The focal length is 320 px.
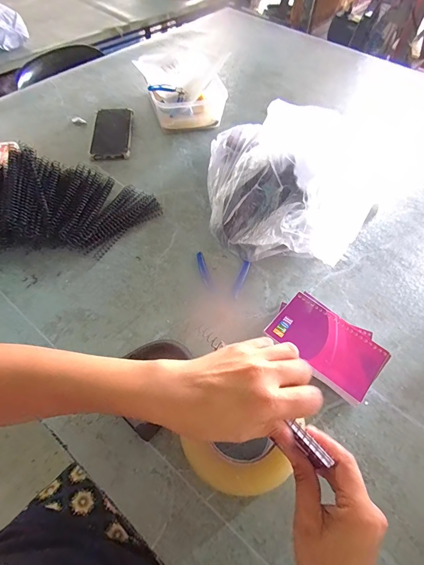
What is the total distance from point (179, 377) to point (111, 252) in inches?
13.39

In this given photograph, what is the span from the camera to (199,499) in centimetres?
34.3

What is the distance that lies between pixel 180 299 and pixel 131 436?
0.630ft

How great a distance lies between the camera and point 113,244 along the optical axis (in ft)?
1.752

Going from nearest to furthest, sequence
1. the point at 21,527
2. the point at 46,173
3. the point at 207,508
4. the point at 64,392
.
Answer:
the point at 64,392
the point at 207,508
the point at 21,527
the point at 46,173

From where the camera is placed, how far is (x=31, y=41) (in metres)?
1.352

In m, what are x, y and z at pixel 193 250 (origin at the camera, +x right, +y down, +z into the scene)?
(-0.030, -0.053, 0.532)

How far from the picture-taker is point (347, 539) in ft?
0.734

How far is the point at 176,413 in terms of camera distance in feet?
0.764

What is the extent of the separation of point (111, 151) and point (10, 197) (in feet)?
0.847

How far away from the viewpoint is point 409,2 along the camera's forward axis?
1.463m

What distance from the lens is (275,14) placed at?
219.2 centimetres

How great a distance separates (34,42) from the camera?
1.360 meters

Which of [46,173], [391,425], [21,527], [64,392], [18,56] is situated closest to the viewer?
[64,392]

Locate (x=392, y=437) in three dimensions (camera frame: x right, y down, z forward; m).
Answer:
(0.212, 0.182, 0.378)

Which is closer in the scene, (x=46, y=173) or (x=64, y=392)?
(x=64, y=392)

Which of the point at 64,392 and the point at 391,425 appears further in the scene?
the point at 391,425

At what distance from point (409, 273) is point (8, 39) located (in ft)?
5.390

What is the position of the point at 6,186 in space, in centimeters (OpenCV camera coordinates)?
(-30.9, -14.4, 48.5)

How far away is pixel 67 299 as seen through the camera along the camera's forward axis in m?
0.481

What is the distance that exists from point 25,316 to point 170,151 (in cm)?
43.5

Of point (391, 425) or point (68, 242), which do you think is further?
point (68, 242)

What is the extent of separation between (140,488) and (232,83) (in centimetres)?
92.7
